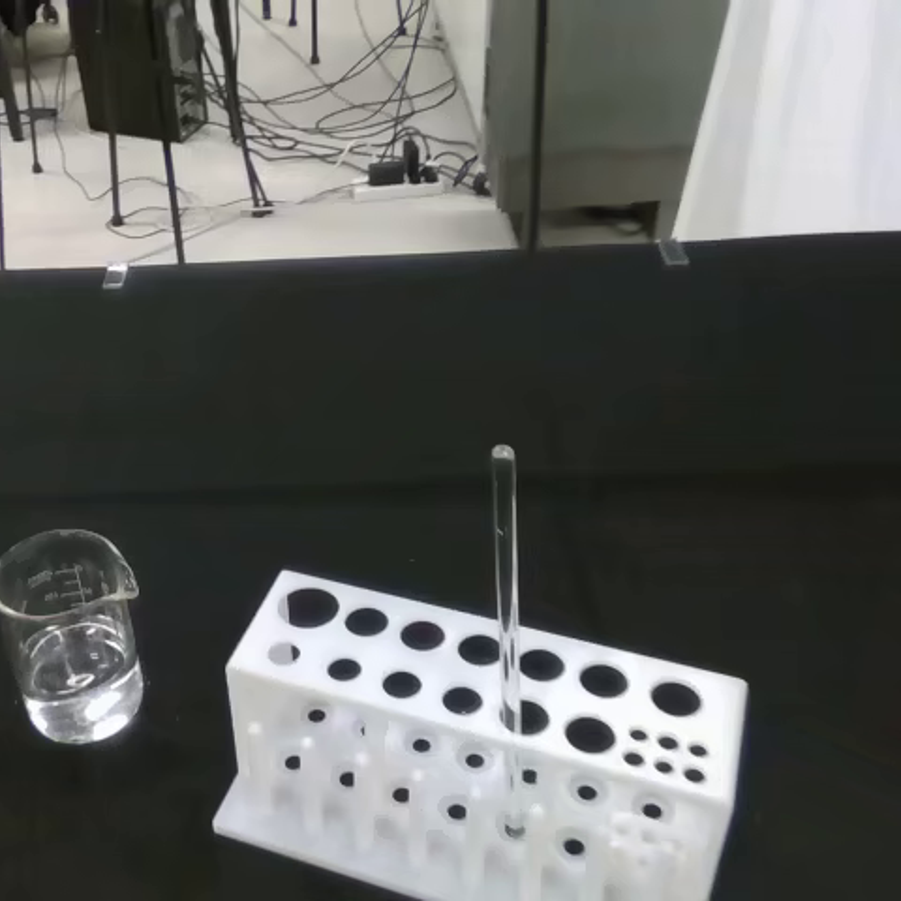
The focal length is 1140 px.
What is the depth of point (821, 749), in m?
0.594
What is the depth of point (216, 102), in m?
3.380
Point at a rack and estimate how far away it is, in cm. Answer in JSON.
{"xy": [488, 753], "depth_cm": 50.8}
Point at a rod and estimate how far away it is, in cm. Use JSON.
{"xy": [507, 601], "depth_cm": 45.1}
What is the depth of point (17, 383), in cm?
90.9
